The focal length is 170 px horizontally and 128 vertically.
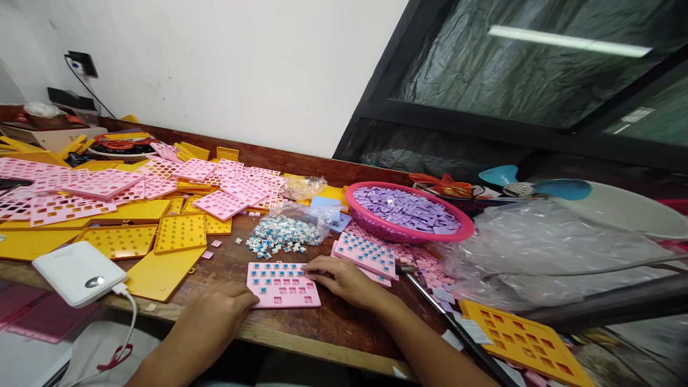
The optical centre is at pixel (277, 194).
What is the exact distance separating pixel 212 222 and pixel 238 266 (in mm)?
179

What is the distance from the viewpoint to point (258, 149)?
76.1 centimetres

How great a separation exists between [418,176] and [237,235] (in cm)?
70.6

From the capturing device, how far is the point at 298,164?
0.765 m

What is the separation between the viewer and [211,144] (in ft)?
2.565

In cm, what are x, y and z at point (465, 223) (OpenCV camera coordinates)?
(52.9, 10.9, 47.9)

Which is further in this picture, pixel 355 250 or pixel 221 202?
pixel 221 202

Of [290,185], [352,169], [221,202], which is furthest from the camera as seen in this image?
[352,169]

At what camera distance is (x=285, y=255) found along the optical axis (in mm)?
418

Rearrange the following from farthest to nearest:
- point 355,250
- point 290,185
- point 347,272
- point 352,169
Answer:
1. point 352,169
2. point 290,185
3. point 355,250
4. point 347,272

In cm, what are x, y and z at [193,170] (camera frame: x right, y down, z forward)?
(-29.4, -10.7, 59.4)

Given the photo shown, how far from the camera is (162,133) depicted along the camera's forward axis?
0.780 metres

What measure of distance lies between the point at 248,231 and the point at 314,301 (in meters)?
0.256

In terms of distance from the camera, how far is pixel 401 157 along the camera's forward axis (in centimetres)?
81.4

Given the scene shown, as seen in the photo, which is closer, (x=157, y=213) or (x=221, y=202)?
(x=157, y=213)

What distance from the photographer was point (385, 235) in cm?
48.9

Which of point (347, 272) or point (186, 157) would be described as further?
point (186, 157)

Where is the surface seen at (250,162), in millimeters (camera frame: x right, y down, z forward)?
(-129, -199, 806)

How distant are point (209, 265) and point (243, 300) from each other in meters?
0.167

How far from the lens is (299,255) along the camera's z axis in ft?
1.403

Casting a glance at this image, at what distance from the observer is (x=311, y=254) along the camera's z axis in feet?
1.432

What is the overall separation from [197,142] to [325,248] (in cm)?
79.6

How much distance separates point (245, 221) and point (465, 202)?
0.750 metres
